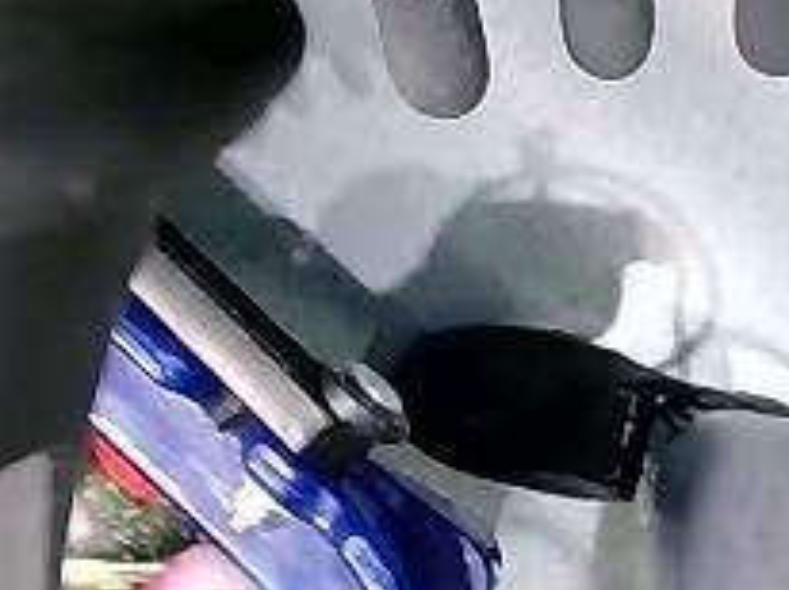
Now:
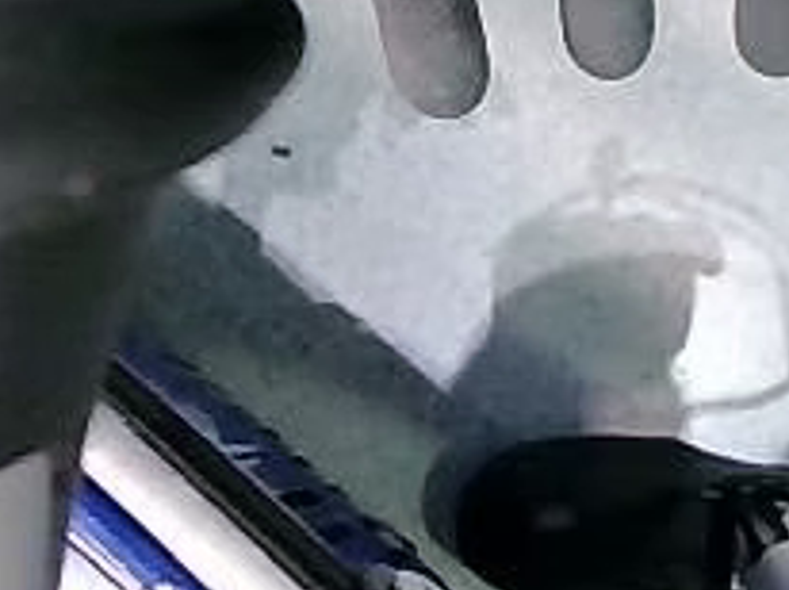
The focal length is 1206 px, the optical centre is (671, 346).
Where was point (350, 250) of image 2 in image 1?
[300, 166]
